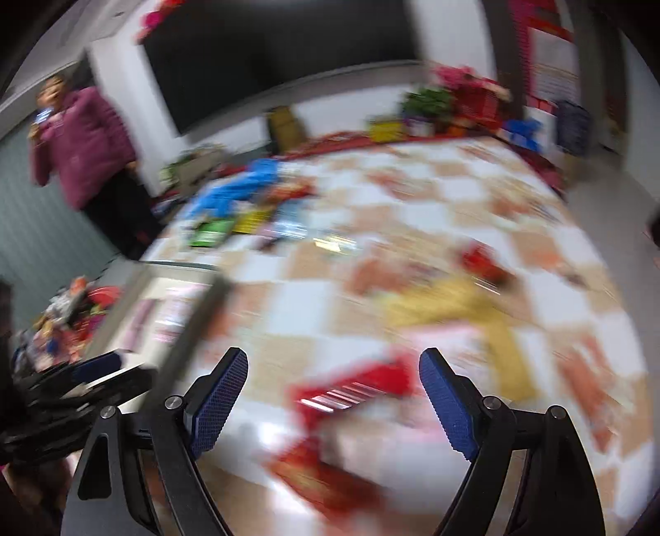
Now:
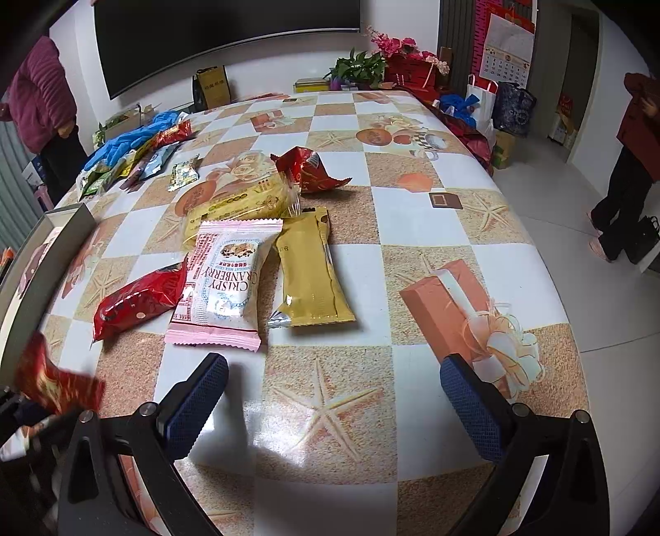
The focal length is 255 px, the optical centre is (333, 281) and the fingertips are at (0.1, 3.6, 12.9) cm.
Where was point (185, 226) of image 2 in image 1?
[389, 316]
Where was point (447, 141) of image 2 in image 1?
[560, 210]
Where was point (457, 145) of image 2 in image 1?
[568, 214]
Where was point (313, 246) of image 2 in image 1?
[512, 343]
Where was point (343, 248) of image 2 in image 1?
[523, 338]
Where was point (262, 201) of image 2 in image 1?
[470, 303]
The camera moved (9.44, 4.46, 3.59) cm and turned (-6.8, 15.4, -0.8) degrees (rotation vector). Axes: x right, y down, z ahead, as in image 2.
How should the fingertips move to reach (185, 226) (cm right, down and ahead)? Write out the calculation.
Same point in image 1: (389, 316)
Lens distortion: too large to triangulate
Depth: about 16.0 cm
Right of the camera: about -10.7 cm
Down from the camera: about -4.1 cm
From the fingertips = (right, down, depth) - fingertips = (-10.7, -4.1, 16.0) - (0.1, 3.6, 12.9) = (-10.8, -7.7, 3.1) cm
Between the fingers? no
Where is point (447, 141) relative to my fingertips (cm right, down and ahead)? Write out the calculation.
Same point in image 1: (560, 210)
Lens distortion: too large to triangulate
Depth: about 24.0 cm
Right of the camera: about 13.2 cm
Down from the camera: about -16.2 cm
From the fingertips = (right, down, depth) - fingertips = (13.2, -16.2, 24.0) - (0.1, 3.6, 12.9) = (13.1, -19.8, 11.1) cm
Between the fingers? no
